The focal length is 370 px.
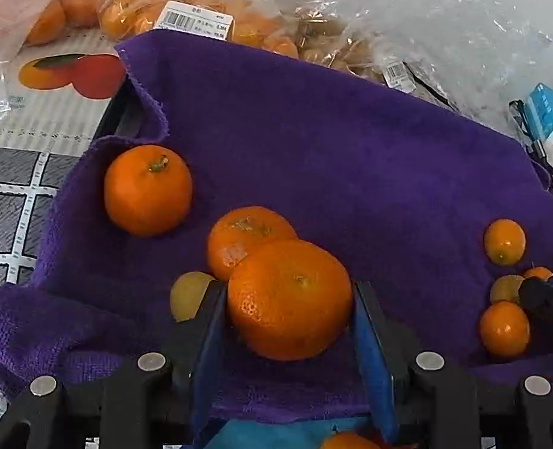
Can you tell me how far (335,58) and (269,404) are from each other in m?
0.25

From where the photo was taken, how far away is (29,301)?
9.9cm

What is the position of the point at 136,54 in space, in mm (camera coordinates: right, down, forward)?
(-82, -97, 187)

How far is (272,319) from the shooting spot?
101 millimetres

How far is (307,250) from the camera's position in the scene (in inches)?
4.54

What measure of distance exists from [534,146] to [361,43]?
0.827 ft

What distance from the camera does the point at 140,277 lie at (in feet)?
0.51

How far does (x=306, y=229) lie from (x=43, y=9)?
217 mm

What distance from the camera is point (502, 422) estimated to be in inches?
2.43

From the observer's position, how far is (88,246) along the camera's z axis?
13.5cm

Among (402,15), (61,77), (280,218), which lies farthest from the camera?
(402,15)

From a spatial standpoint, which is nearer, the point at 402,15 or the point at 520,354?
the point at 520,354

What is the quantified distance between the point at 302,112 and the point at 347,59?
7.1 cm

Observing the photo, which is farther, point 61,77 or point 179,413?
point 61,77

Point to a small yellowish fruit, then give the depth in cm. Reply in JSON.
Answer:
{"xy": [190, 294], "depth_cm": 14.1}

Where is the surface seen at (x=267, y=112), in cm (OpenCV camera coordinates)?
(-0.6, -7.4, 23.6)

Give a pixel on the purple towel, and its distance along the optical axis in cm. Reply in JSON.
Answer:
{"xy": [332, 165], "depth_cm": 23.3}

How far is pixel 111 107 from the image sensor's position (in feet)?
0.54

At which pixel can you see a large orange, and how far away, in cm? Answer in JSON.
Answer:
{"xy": [290, 298], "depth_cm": 10.2}

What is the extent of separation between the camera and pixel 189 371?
0.08 meters
